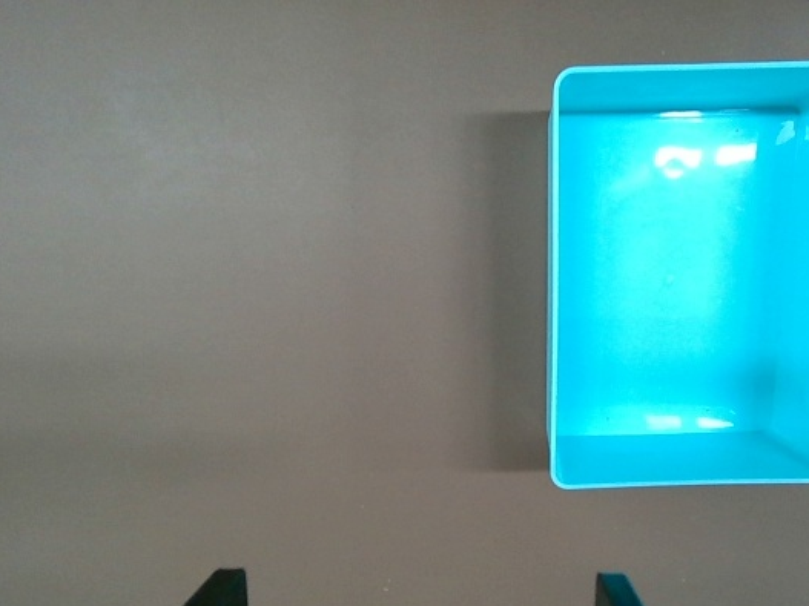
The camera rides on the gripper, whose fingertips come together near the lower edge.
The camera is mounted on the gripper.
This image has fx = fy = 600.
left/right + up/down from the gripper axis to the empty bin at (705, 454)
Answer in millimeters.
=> right 231 millimeters and down 59 millimeters
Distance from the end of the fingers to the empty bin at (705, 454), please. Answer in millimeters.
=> 436 millimeters
